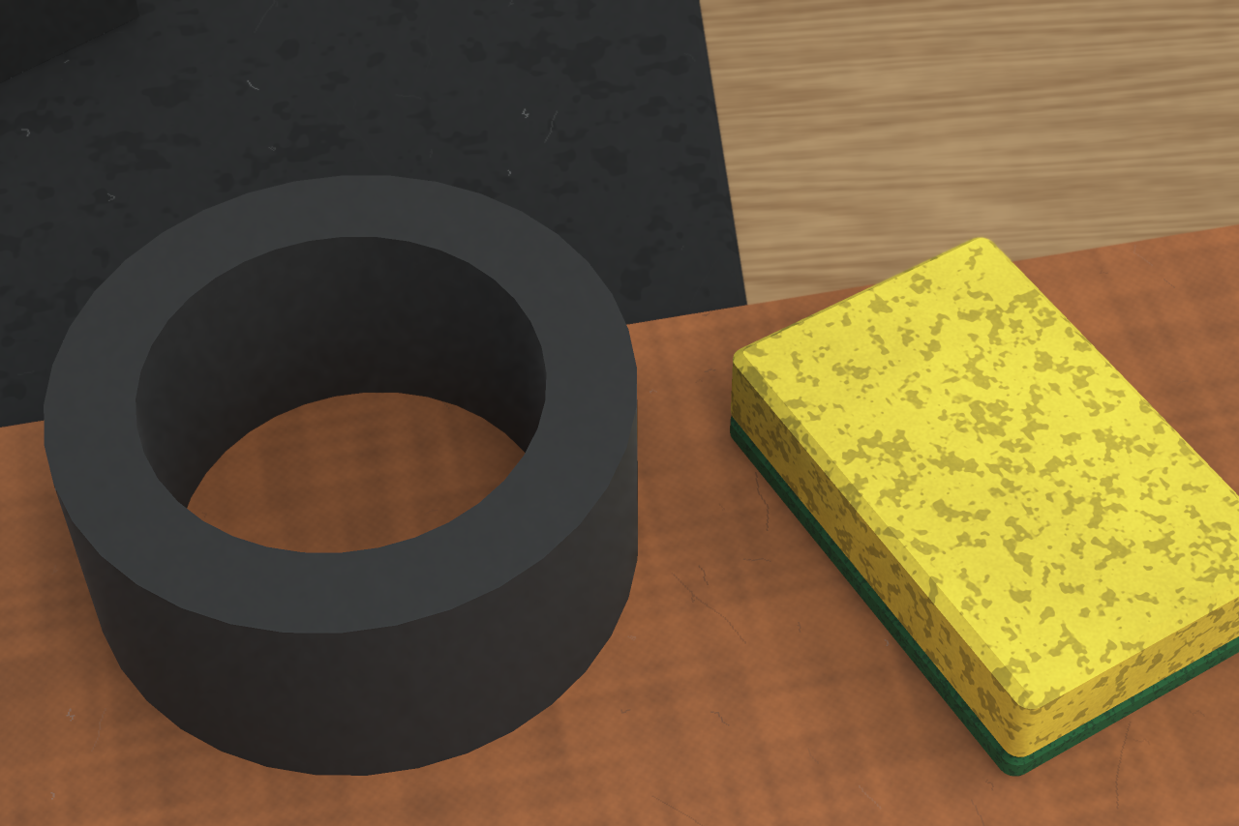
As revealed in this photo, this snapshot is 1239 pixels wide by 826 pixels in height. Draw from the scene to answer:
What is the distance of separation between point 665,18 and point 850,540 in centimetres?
17.4

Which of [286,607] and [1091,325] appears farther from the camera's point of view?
[1091,325]

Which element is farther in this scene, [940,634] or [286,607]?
[940,634]

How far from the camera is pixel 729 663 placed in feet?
1.473

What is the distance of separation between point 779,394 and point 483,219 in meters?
0.068

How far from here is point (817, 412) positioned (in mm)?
454

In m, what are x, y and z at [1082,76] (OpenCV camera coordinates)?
(0.381, -0.276, 1.913)

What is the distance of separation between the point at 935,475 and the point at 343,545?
0.119m

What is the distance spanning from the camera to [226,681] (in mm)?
415

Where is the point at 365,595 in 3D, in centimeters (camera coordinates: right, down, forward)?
(-4.4, 3.2, 40.2)

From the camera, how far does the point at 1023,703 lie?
1.356 ft

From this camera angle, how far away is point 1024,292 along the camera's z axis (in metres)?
0.473

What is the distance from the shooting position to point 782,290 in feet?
5.802

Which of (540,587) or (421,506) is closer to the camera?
(540,587)

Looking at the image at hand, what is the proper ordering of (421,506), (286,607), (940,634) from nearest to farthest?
1. (286,607)
2. (940,634)
3. (421,506)

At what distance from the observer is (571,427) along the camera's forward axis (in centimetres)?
42.5

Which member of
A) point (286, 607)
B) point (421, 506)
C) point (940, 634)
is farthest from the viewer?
point (421, 506)

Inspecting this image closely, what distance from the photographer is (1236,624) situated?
437mm

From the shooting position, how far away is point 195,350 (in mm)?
455

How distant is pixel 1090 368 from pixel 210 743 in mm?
185

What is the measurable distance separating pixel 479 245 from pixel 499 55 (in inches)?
4.77

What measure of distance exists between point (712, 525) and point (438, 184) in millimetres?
88

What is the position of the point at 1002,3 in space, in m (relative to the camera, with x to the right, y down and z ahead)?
(0.324, -0.347, 1.971)
